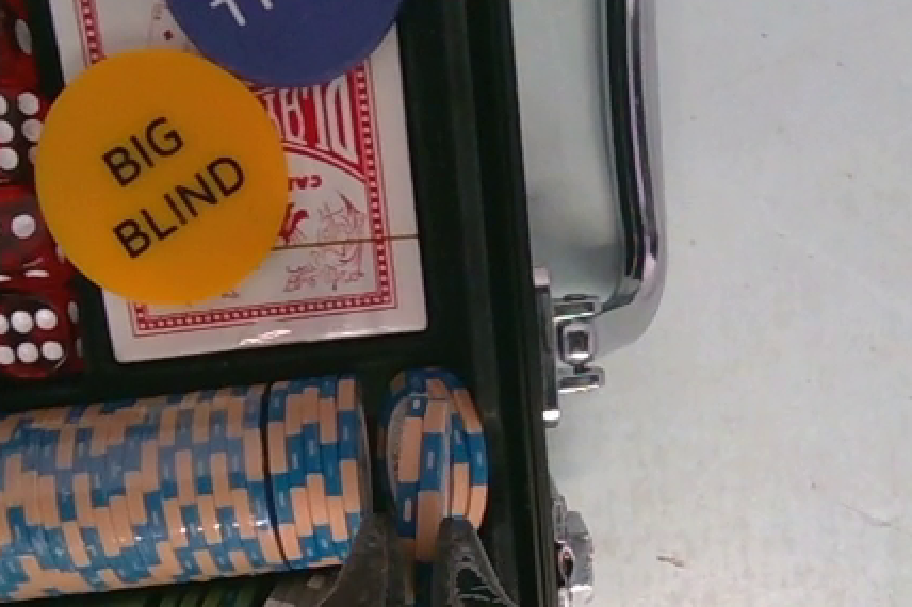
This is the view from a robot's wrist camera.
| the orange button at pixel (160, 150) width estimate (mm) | 48 |
